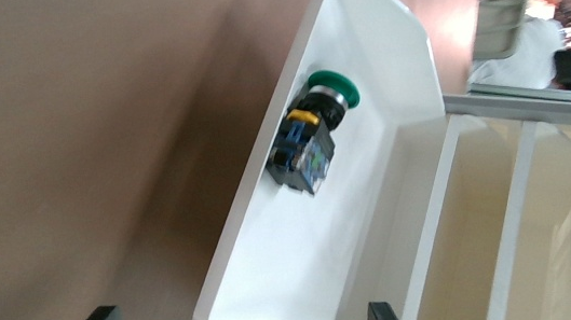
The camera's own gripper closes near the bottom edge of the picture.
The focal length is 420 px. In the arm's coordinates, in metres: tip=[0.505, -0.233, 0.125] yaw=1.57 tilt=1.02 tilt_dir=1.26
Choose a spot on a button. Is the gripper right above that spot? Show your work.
Button: pixel (313, 124)
Spot straight below the gripper: (55, 228)
Error right in the image ~ 0.137 m
Error up in the image ~ 0.037 m
Image right, in the arm's axes = (cos(yaw), sin(yaw)) = (cos(1.57), sin(1.57)) = (0.001, 1.000)
Image up, in the arm's axes = (-sin(yaw), cos(yaw)) = (-1.000, 0.001)
Move = error right * image right + error up * image up = 0.137 * (0.001, 1.000) + 0.037 * (-1.000, 0.001) = (-0.037, 0.137) m
Target = tip + move = (0.505, -0.233) + (-0.037, 0.137) = (0.468, -0.096) m
Distance to move = sqrt((-0.037)**2 + 0.137**2) = 0.142 m
Lined up (within 0.02 m)? 0.142 >= 0.02, so no
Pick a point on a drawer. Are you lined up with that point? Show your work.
Drawer: pixel (378, 85)
Spot straight below the gripper: (55, 228)
Error right in the image ~ 0.293 m
Error up in the image ~ 0.036 m
Image right, in the arm's axes = (cos(yaw), sin(yaw)) = (cos(1.57), sin(1.57)) = (0.001, 1.000)
Image up, in the arm's axes = (-sin(yaw), cos(yaw)) = (-1.000, 0.001)
Move = error right * image right + error up * image up = 0.293 * (0.001, 1.000) + 0.036 * (-1.000, 0.001) = (-0.036, 0.293) m
Target = tip + move = (0.505, -0.233) + (-0.036, 0.293) = (0.469, 0.060) m
Distance to move = sqrt((-0.036)**2 + 0.293**2) = 0.295 m
Lined up (within 0.02 m)? 0.295 >= 0.02, so no
